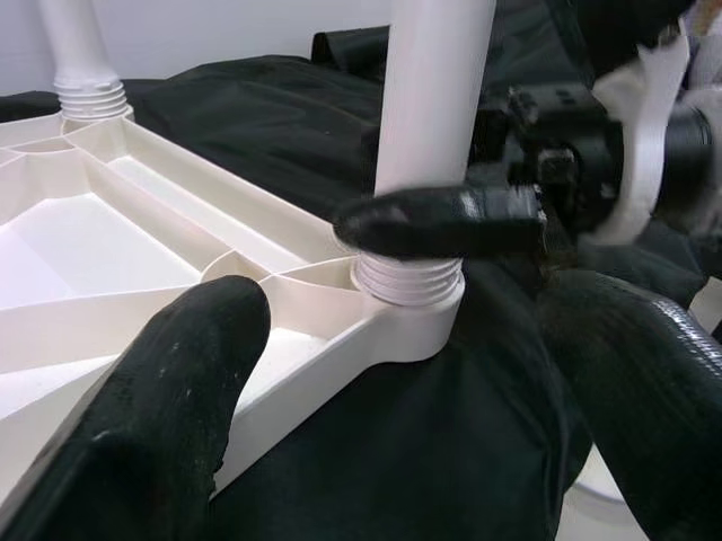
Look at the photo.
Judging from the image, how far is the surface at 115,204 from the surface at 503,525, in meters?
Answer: 0.273 meters
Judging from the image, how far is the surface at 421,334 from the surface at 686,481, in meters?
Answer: 0.145 meters
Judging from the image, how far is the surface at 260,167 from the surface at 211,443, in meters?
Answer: 0.295 meters
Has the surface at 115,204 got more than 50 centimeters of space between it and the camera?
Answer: no
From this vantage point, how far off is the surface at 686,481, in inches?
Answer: 2.4 inches
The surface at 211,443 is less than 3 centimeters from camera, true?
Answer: no
